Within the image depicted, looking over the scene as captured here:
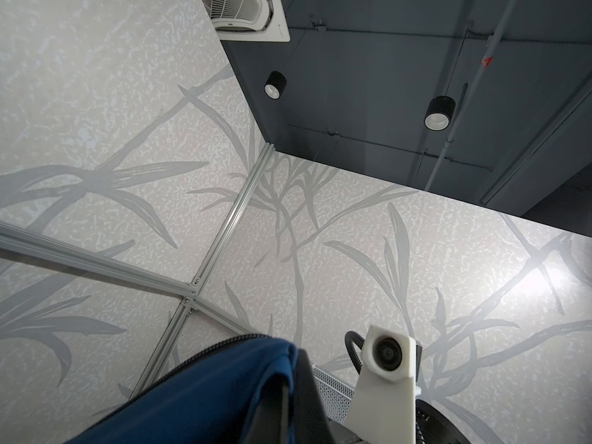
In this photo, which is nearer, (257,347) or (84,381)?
(257,347)

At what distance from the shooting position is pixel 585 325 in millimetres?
586

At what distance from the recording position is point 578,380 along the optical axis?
555 millimetres

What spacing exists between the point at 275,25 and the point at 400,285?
1.99 metres

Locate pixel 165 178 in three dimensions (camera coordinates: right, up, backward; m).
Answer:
(-0.320, 0.099, -0.606)

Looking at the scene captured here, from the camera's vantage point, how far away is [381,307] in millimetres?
688

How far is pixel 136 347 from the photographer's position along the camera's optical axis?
26.62 inches

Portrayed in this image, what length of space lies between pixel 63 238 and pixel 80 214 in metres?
0.05

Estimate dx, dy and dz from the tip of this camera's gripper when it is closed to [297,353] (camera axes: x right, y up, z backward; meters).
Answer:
(0.003, 0.007, 0.005)

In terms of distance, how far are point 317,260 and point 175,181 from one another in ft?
1.48

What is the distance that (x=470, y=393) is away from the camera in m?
0.58

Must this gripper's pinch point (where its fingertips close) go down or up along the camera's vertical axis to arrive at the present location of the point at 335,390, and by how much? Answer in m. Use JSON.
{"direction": "down", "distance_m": 0.333}

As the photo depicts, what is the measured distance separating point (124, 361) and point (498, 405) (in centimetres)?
91.5

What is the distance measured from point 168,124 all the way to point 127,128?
9.3 cm

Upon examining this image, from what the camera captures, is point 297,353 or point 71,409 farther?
point 71,409

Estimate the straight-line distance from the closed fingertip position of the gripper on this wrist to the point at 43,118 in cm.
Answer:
52.1

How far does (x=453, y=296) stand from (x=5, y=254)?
92.6 cm

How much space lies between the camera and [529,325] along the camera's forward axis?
60.6 centimetres

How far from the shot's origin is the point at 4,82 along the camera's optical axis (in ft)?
1.09

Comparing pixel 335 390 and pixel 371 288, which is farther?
pixel 371 288

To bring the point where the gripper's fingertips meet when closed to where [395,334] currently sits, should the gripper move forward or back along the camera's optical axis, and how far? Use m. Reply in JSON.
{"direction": "forward", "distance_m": 0.093}

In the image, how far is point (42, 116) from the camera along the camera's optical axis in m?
0.38

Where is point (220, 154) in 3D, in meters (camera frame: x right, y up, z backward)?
(-0.228, 0.191, -0.745)

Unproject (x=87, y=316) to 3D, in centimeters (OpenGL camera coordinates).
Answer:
(-45.3, -19.2, -53.3)

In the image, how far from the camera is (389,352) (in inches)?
7.40
